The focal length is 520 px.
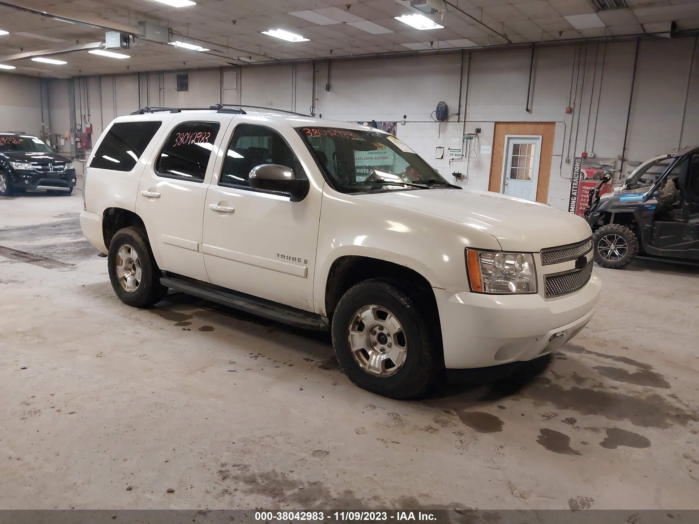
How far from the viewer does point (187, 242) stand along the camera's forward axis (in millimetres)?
4184

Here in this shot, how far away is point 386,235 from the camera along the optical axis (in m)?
3.09

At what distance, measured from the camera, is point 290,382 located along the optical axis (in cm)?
347

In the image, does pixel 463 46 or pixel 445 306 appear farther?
pixel 463 46

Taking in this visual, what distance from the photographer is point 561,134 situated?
39.2ft

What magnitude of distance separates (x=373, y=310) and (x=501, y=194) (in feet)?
5.14

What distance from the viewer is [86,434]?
2.74 m

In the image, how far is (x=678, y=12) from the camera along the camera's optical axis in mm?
9000

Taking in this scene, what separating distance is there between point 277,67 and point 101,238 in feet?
42.5

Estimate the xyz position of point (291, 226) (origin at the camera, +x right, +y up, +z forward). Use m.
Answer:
(-0.39, 0.24, 3.55)

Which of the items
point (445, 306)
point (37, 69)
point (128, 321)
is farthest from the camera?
point (37, 69)

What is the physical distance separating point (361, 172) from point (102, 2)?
9.82 meters

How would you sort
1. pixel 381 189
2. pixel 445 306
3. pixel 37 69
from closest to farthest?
1. pixel 445 306
2. pixel 381 189
3. pixel 37 69

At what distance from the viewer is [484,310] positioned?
2793mm

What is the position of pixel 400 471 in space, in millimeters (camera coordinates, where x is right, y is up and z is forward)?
(248, -1016, 2527)

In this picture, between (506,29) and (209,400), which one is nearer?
(209,400)

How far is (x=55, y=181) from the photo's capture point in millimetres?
14305

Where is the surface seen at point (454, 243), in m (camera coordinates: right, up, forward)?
(0.58, 0.10, 2.87)

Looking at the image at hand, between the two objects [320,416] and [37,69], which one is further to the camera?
[37,69]

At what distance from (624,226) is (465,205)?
6.03 meters

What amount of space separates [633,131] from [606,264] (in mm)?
4681

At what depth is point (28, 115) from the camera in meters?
23.5

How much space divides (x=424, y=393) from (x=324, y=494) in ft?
3.74
